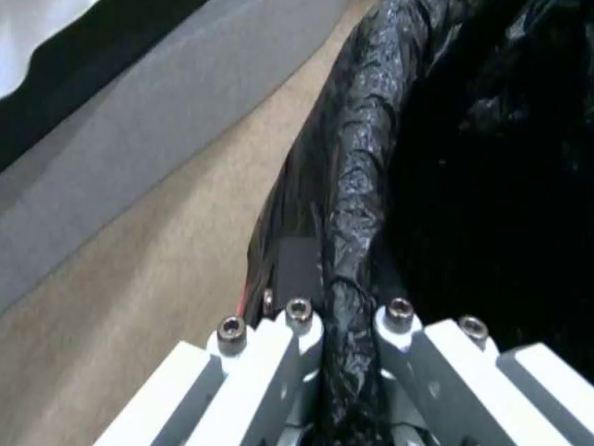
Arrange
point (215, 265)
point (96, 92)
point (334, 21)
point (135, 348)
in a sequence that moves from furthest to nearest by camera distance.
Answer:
1. point (334, 21)
2. point (215, 265)
3. point (135, 348)
4. point (96, 92)

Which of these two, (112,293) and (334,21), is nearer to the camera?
(112,293)

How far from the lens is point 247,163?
0.638 meters

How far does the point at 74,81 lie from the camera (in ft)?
1.176

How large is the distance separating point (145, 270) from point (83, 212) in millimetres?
106

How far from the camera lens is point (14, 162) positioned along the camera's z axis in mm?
339

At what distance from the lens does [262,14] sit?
608 mm

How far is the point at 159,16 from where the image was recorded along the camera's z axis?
1.459 feet

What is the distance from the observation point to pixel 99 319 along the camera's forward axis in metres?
0.466

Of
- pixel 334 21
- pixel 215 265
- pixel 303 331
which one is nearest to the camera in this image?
pixel 303 331

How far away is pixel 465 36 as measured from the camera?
6.29 inches

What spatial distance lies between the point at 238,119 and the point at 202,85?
0.127 meters

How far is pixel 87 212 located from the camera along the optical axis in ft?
1.598

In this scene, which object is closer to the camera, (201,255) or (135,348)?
(135,348)

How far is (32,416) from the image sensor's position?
0.400 m

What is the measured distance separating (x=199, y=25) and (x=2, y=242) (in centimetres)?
34.3

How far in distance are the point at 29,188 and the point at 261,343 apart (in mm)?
448

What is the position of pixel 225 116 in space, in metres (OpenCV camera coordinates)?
(-0.136, -0.153, 0.643)

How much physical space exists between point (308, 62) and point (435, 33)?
700mm

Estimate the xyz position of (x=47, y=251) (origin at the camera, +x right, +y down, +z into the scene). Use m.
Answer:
(-0.347, 0.030, 0.460)

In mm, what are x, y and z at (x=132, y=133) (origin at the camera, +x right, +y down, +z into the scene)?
(-242, -99, 491)

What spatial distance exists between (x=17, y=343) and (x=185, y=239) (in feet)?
0.790

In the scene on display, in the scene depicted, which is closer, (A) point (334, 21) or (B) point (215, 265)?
(B) point (215, 265)
